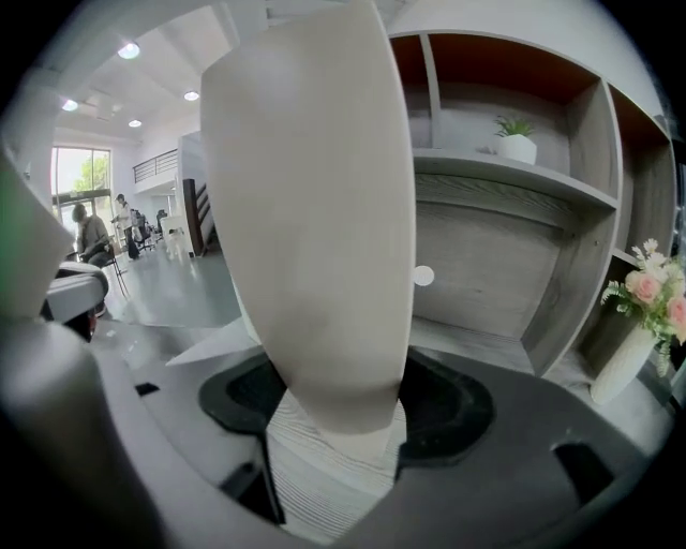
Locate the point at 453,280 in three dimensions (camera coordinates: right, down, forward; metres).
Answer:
(0.248, 0.025, 0.316)

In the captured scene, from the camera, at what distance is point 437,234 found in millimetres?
303

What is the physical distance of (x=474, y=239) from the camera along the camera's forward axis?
26.8 centimetres

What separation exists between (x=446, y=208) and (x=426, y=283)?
17.1 cm

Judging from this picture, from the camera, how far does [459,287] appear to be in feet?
1.032

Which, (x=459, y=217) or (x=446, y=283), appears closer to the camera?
(x=459, y=217)

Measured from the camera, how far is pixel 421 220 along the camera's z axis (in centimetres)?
30.9

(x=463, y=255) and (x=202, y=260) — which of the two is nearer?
(x=463, y=255)

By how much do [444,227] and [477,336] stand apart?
0.885ft

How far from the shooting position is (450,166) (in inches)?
7.36

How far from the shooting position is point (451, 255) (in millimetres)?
303

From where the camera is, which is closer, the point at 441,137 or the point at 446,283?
the point at 441,137

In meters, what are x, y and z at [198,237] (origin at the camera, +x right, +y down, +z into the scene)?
(-2.446, -0.540, 2.208)

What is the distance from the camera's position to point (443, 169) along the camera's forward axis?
21.3cm

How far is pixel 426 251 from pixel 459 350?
226mm

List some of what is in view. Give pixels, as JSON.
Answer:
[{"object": "pink box", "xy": [311, 216]}]

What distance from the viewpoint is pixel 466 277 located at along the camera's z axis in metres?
0.299

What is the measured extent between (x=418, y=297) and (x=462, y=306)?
107 millimetres
